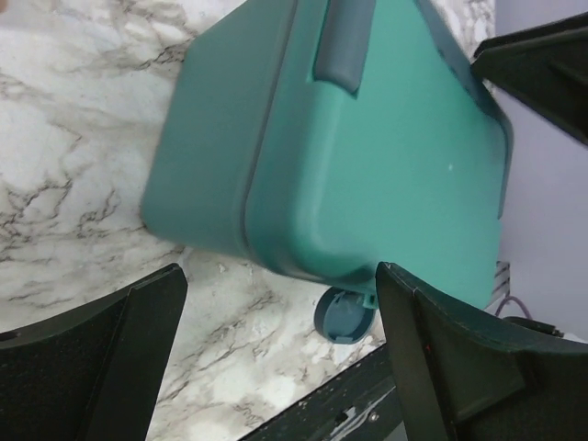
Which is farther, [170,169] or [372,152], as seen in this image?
[170,169]

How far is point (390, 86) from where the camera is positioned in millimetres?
156

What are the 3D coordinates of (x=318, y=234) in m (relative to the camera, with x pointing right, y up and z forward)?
(0.008, -0.003, 0.130)

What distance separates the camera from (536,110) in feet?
0.667

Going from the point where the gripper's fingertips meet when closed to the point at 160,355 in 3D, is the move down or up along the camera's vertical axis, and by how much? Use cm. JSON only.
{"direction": "down", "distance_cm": 2.6}

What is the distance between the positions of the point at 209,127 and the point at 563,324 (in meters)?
0.788

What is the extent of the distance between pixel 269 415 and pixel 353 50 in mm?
306

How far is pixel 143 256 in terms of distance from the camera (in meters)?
0.239

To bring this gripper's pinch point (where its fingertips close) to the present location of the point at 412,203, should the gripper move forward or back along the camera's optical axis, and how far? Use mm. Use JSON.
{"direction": "forward", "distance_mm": 25}

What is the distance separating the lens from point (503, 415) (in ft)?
0.209

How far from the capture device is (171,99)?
24.5 centimetres

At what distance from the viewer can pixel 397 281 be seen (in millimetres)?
122

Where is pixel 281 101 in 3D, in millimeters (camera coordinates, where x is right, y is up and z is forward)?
(-6, 49, 142)

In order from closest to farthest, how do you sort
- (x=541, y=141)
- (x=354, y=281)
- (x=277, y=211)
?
1. (x=277, y=211)
2. (x=354, y=281)
3. (x=541, y=141)

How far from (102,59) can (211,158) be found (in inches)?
4.33

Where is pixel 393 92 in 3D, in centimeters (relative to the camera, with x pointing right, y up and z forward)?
(4.2, 5.9, 15.8)

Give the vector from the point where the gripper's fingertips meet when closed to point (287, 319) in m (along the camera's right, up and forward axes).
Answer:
(-0.002, -0.068, 0.183)

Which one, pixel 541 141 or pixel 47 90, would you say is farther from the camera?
pixel 541 141

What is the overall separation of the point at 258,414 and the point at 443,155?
26.3cm

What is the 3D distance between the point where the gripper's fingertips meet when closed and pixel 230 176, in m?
0.046

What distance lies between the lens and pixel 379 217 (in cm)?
15.6

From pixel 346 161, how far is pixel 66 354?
106 millimetres

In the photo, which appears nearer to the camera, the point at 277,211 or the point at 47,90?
the point at 277,211

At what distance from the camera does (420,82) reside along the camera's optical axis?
17.3 cm

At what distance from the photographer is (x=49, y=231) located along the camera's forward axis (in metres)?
0.202

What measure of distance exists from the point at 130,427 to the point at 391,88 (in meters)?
0.157

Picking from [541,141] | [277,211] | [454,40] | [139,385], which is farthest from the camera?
[541,141]
